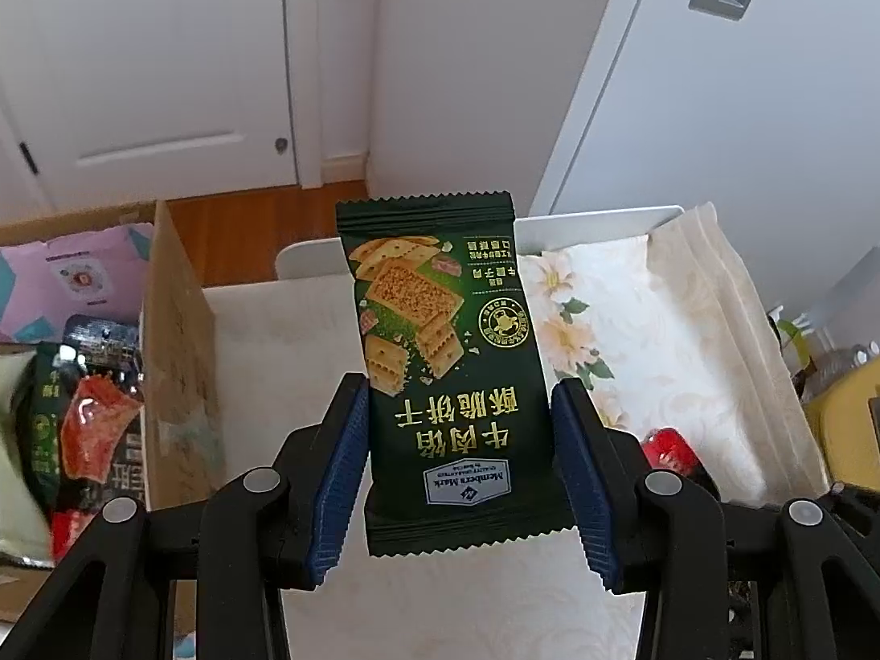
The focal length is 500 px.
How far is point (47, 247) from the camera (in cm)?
17.0
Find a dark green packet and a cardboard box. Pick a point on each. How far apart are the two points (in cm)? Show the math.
Dark green packet: at (461, 433), depth ≈ 11.4 cm
Cardboard box: at (180, 416), depth ≈ 15.9 cm
Difference in the image plane ≈ 10.8 cm
Depth difference = 15.9 - 11.4 = 4.5 cm
Straight-line distance = sqrt(difference in the image plane^2 + depth difference^2) = sqrt(10.8^2 + 4.5^2) = 11.7 cm
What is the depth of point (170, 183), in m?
1.18
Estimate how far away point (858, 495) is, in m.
0.18
